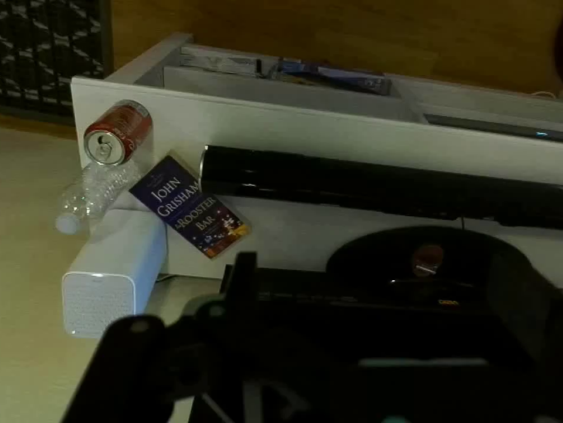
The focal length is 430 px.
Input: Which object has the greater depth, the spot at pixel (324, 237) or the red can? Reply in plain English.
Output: In this photo, of the spot at pixel (324, 237) and the red can, the more distant one is the spot at pixel (324, 237).
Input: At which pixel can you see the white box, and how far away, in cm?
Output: (104, 293), 64 centimeters
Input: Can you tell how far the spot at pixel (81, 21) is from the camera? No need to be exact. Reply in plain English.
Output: The spot at pixel (81, 21) is at a depth of 115 centimeters.
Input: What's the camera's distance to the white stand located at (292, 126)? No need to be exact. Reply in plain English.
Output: The white stand located at (292, 126) sits 69 centimeters from the camera.
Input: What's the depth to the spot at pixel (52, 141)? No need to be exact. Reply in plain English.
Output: From the viewpoint of this photo, the spot at pixel (52, 141) is 130 centimeters away.
